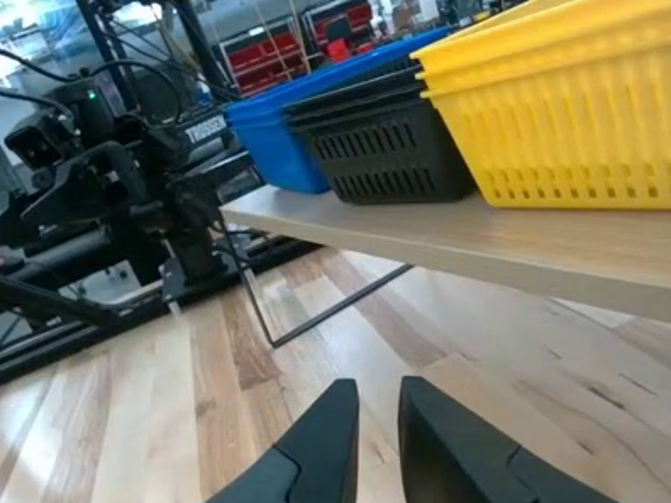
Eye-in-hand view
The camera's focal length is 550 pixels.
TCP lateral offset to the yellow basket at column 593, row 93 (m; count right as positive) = 0.077
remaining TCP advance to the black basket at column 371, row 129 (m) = 0.195
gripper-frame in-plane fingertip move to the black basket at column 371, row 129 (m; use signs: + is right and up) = 0.012, 0.042
